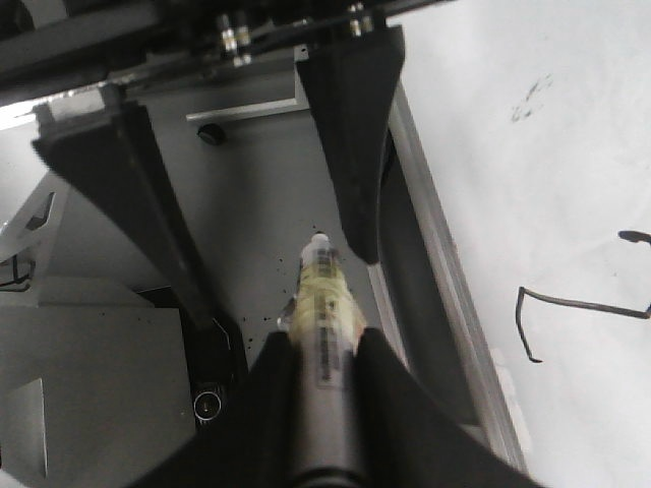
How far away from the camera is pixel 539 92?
278 millimetres

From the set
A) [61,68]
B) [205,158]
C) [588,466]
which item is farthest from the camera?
[205,158]

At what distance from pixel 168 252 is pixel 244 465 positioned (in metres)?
0.09

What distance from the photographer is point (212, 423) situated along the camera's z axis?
77 millimetres

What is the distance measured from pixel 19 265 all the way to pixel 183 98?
0.96 m

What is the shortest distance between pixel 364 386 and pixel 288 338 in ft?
0.07

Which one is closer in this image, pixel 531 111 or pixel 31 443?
pixel 531 111

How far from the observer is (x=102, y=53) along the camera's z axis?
4.85 inches

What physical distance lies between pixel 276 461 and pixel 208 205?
1.26m

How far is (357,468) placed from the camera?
0.08 meters

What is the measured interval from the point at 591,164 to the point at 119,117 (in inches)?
8.94

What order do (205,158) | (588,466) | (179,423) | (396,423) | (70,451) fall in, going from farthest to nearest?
(205,158) → (179,423) → (70,451) → (588,466) → (396,423)

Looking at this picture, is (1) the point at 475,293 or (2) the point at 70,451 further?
(2) the point at 70,451

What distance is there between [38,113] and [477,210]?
25.1 centimetres

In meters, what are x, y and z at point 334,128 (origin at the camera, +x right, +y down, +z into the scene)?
(0.001, -0.031, 0.149)

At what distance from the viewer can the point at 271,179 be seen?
1316mm

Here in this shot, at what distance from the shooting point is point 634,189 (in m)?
0.24

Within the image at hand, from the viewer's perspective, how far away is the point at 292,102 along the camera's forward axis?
4.314ft

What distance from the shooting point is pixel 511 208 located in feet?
0.95

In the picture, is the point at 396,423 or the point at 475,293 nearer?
the point at 396,423

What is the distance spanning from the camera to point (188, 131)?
1364 mm

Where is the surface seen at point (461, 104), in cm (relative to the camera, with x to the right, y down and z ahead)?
(8.5, -8.3, 32.2)

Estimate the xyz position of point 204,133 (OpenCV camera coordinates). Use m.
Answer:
(-0.335, -0.269, 1.345)
